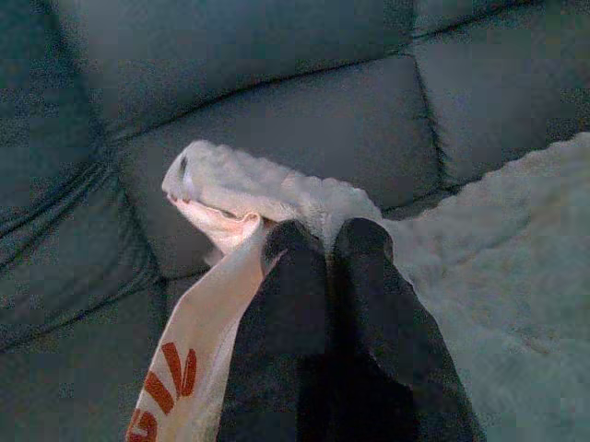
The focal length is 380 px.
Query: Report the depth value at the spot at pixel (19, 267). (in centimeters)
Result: about 50.4 cm
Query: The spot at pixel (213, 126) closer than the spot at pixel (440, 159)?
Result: yes
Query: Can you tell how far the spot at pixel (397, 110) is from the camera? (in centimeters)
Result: about 60.9 cm
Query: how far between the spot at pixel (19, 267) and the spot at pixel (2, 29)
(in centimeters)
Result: about 29.6 cm
